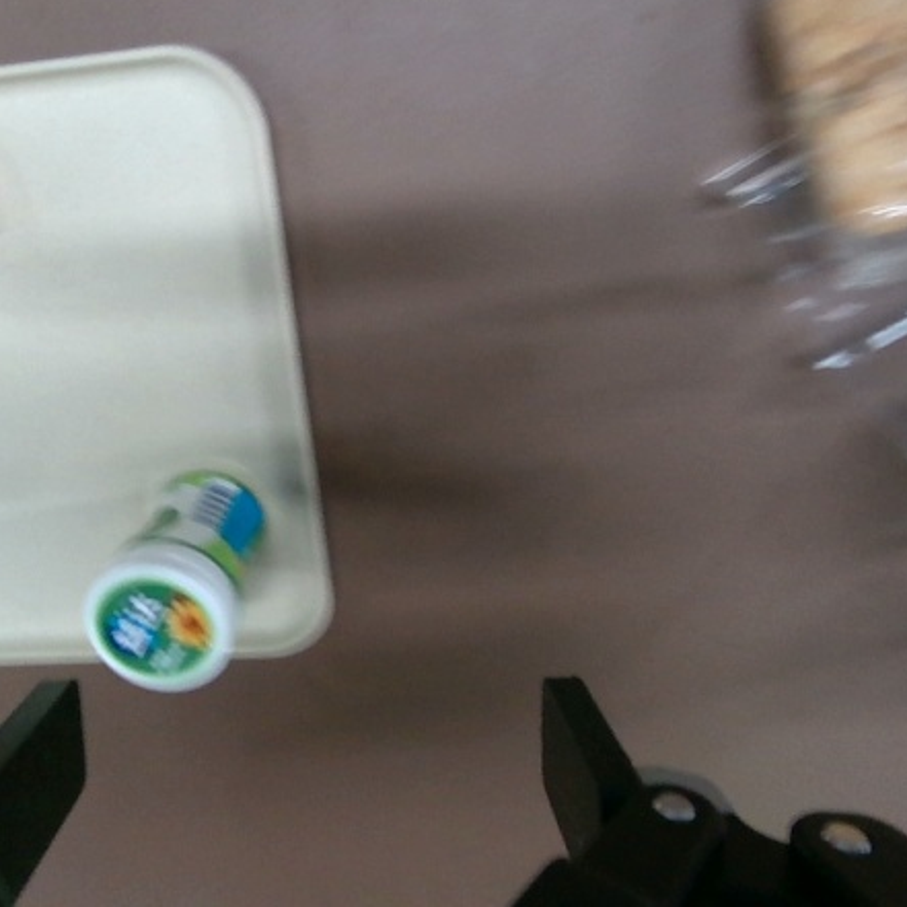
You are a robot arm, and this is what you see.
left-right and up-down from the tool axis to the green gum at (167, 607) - Left: 6 centimeters and down: 3 centimeters.
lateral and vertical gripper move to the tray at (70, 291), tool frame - Left: 11 centimeters and up: 8 centimeters.
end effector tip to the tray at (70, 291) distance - 23 centimeters.
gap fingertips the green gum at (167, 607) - 13 centimeters.
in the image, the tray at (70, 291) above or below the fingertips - Above.
